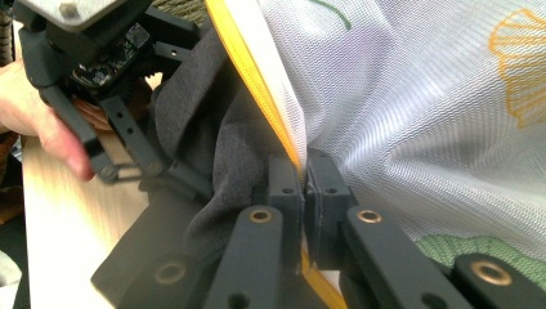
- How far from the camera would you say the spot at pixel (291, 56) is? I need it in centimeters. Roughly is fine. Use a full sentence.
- The z-distance from the camera to the spot at pixel (291, 56) is 10 cm.
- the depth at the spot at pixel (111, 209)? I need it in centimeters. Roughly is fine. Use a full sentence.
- Relative to the camera, the spot at pixel (111, 209) sits at a depth of 19 cm.
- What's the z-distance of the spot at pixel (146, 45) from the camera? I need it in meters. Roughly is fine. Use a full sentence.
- The spot at pixel (146, 45) sits 0.15 m from the camera.
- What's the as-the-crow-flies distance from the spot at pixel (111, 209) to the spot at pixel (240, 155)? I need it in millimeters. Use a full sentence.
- The distance separating the spot at pixel (111, 209) and the spot at pixel (240, 155) is roughly 125 mm.
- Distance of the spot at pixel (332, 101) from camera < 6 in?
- Yes
